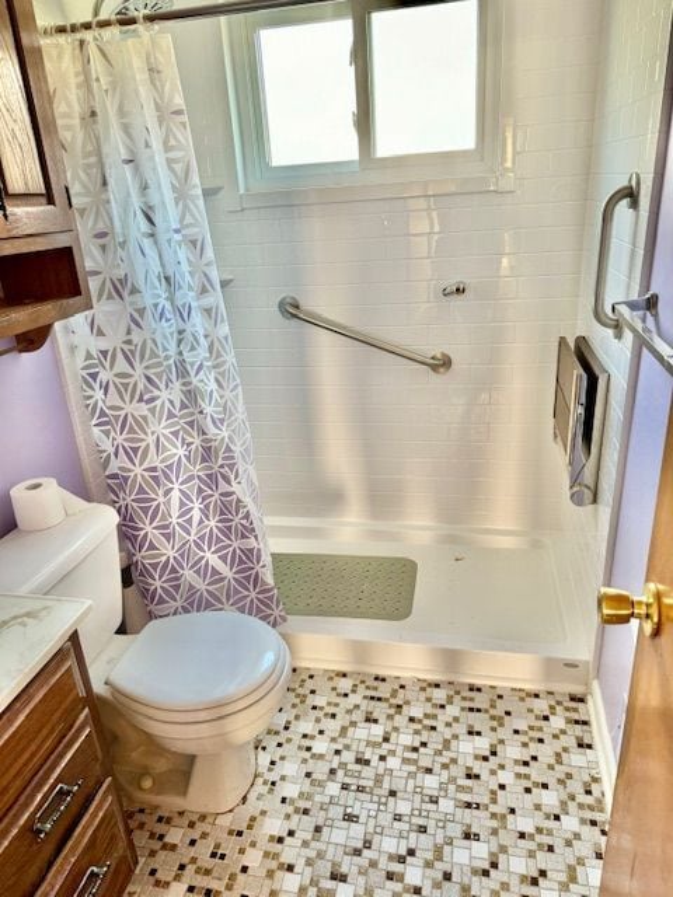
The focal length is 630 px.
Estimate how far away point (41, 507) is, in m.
1.491
